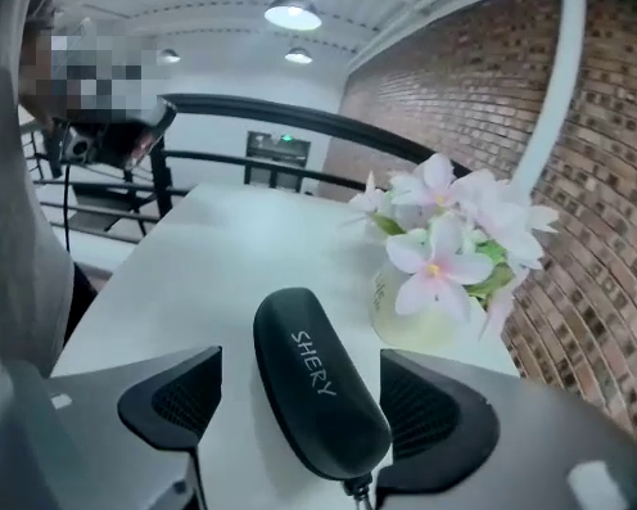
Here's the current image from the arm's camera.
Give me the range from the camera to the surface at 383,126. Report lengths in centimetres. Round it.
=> 217 centimetres
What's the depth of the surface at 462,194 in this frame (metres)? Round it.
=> 0.12 metres
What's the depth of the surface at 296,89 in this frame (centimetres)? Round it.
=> 400 centimetres
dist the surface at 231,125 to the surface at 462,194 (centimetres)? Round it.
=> 471 centimetres
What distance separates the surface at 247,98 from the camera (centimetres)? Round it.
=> 49 centimetres
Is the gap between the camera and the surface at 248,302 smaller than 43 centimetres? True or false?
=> True
